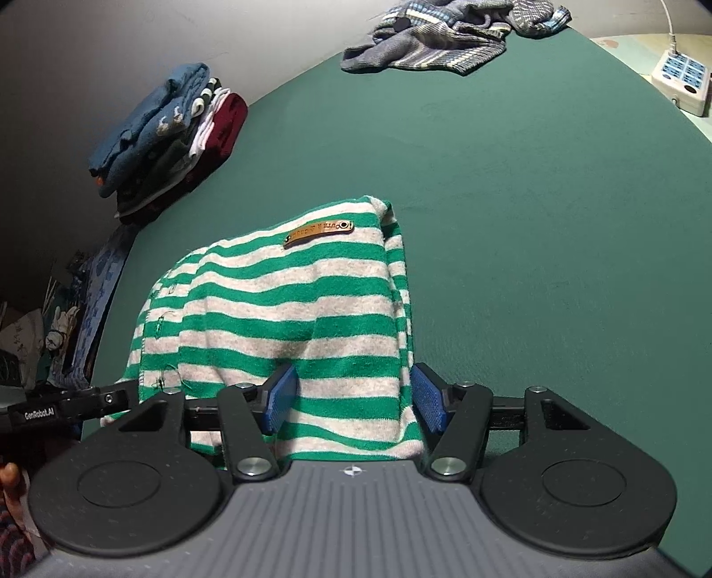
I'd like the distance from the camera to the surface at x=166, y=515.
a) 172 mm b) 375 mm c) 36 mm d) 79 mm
c
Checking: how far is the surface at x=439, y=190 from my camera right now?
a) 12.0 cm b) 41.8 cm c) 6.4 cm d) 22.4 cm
d
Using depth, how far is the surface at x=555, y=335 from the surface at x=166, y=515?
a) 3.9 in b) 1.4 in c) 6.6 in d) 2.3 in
c
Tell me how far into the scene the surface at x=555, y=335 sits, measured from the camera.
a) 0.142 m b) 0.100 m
a
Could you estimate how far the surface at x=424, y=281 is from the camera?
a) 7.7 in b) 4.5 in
a
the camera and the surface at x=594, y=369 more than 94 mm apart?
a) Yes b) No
a
